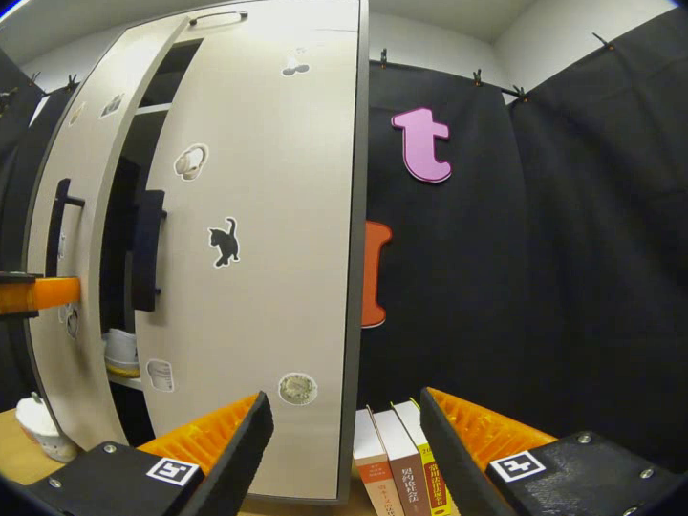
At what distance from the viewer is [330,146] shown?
13.79 inches

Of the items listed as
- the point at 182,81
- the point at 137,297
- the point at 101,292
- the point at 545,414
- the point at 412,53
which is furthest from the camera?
the point at 412,53

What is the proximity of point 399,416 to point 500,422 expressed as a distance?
37.2 cm

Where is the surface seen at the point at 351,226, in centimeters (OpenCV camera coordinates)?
(0.8, -4.0, 34.7)

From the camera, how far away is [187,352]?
322 mm

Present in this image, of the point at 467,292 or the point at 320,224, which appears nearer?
the point at 320,224

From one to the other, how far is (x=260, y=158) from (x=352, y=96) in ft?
0.518

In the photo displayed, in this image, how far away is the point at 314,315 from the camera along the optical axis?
1.102 feet

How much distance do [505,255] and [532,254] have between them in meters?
0.109

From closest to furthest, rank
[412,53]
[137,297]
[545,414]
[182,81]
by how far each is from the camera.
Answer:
[137,297], [182,81], [545,414], [412,53]

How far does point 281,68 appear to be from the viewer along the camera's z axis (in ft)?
1.171

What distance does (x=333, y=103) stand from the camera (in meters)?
0.356

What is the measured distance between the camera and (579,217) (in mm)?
675

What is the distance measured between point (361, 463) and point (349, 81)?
59.0 cm

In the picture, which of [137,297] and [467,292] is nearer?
[137,297]

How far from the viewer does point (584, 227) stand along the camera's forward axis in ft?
2.159

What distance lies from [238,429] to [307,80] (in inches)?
17.45

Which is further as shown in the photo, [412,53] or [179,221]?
[412,53]

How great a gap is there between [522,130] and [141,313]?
1.274m

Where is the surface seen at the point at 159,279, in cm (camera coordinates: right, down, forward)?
(-22.6, 3.0, 32.3)

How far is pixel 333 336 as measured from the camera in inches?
13.25

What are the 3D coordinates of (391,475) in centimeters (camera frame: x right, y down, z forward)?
(6.5, 33.8, 31.1)

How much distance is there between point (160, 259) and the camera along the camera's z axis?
0.324 m
